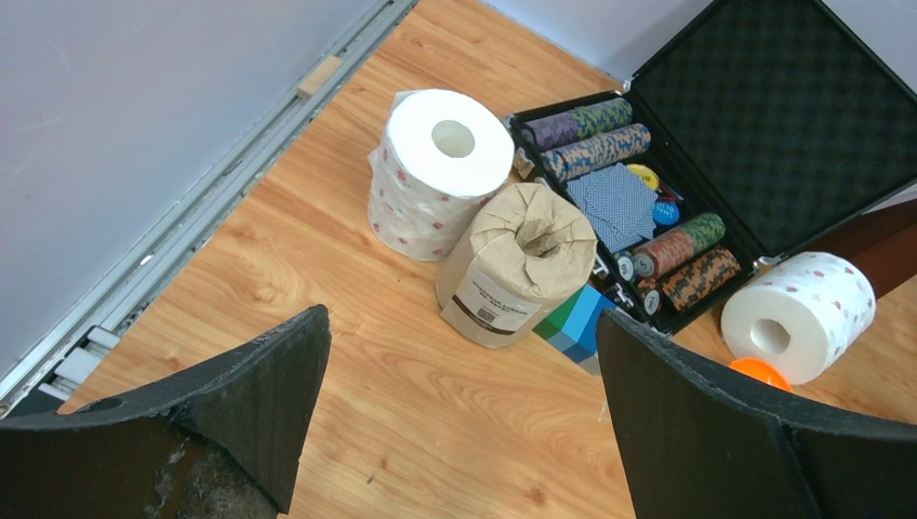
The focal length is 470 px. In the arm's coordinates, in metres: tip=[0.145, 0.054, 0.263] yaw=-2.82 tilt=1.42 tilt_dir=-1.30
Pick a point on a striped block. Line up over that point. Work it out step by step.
Striped block: pixel (568, 327)
Going straight down, the gripper lands at: (362, 443)
Gap right in the image: about 0.174 m
Gap up in the image: about 0.107 m
Image right, in the arm's axes = (cos(yaw), sin(yaw)) = (cos(-2.82), sin(-2.82)) = (-0.949, -0.316)
Image up, in the arm's axes = (-sin(yaw), cos(yaw)) = (0.316, -0.949)
Move = gap right * image right + gap up * image up = 0.174 * (-0.949, -0.316) + 0.107 * (0.316, -0.949) = (-0.131, -0.157) m
Goal = tip + move = (0.145, 0.054) + (-0.131, -0.157) = (0.014, -0.103) m
Length of the move = sqrt((-0.131)^2 + (-0.157)^2) = 0.204 m
Lined up already (within 0.02 m)? 0.204 >= 0.02, so no
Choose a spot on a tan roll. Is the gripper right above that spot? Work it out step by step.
Tan roll: pixel (517, 267)
Going straight down, the gripper lands at: (362, 443)
Gap right in the image: about 0.086 m
Gap up in the image: about 0.108 m
Image right, in the arm's axes = (cos(yaw), sin(yaw)) = (cos(-2.82), sin(-2.82)) = (-0.949, -0.316)
Image up, in the arm's axes = (-sin(yaw), cos(yaw)) = (0.316, -0.949)
Move = gap right * image right + gap up * image up = 0.086 * (-0.949, -0.316) + 0.108 * (0.316, -0.949) = (-0.047, -0.130) m
Goal = tip + move = (0.145, 0.054) + (-0.047, -0.130) = (0.098, -0.076) m
Length of the move = sqrt((-0.047)^2 + (-0.130)^2) = 0.138 m
Lined up (within 0.02 m)? 0.138 >= 0.02, so no
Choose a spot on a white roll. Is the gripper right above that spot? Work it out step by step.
White roll: pixel (800, 313)
Going straight down, the gripper lands at: (362, 443)
Gap right in the image: about 0.396 m
Gap up in the image: about 0.125 m
Image right, in the arm's axes = (cos(yaw), sin(yaw)) = (cos(-2.82), sin(-2.82)) = (-0.949, -0.316)
Image up, in the arm's axes = (-sin(yaw), cos(yaw)) = (0.316, -0.949)
Move = gap right * image right + gap up * image up = 0.396 * (-0.949, -0.316) + 0.125 * (0.316, -0.949) = (-0.336, -0.244) m
Goal = tip + move = (0.145, 0.054) + (-0.336, -0.244) = (-0.191, -0.190) m
Length of the move = sqrt((-0.336)^2 + (-0.244)^2) = 0.415 m
Lined up (within 0.02 m)? 0.415 >= 0.02, so no
